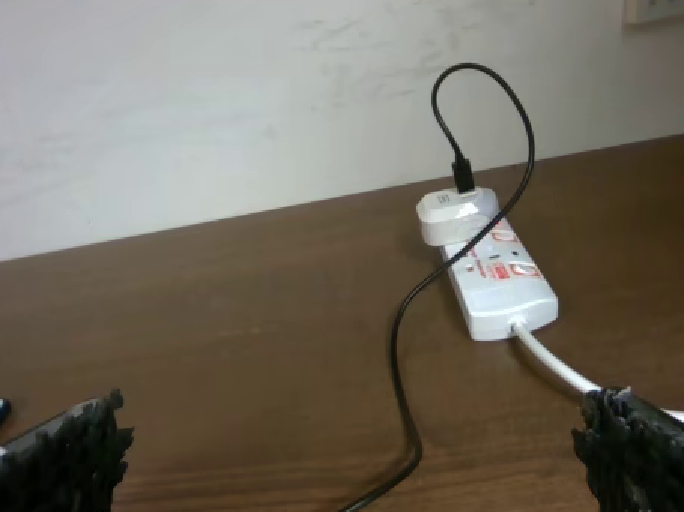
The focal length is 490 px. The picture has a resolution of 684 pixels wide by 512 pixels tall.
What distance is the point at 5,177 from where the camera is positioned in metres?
0.614

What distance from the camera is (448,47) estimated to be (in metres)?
0.536

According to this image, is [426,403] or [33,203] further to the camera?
[33,203]

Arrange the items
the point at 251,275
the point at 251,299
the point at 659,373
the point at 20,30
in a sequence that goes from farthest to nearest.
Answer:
the point at 20,30
the point at 251,275
the point at 251,299
the point at 659,373

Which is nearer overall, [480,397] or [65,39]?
[480,397]

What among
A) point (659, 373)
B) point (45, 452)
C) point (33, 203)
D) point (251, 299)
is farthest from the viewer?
point (33, 203)

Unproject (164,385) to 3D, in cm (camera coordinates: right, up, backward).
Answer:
(-13.7, -10.0, -38.0)

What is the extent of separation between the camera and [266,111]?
573 millimetres

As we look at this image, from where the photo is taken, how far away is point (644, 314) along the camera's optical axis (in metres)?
0.335

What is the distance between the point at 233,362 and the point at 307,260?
14.7cm

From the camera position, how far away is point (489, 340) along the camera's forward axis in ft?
1.129

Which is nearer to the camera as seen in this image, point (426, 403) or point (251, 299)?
point (426, 403)

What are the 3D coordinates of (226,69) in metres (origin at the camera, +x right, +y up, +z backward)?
(-0.130, 0.211, -0.551)

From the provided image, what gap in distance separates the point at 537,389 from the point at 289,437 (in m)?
0.158

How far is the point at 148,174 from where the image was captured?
2.004ft

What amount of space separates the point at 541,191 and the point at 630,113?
0.552 ft

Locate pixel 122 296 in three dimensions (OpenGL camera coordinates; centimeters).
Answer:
(-23.0, -4.3, -51.8)

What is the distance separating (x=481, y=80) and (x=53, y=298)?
0.543 meters

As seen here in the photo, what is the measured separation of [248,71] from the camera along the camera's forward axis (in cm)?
55.2

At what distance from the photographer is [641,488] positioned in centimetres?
7.8

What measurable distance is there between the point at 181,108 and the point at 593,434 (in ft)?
1.880

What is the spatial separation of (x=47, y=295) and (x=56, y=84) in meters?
0.240

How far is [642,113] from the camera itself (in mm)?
568
